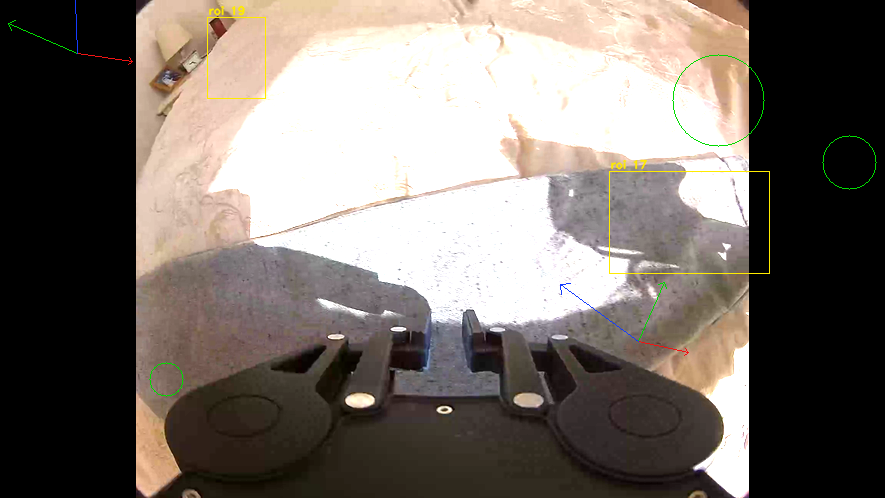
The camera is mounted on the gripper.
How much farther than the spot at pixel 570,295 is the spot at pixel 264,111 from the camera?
It's 0.156m deeper.
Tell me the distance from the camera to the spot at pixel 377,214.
I'd say 0.247m.
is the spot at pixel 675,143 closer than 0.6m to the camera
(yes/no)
Yes
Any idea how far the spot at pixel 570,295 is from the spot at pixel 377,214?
Roughly 0.173m in a straight line.
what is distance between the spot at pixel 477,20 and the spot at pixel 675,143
My estimate is 0.367m.
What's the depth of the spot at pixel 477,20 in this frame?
About 0.371m.
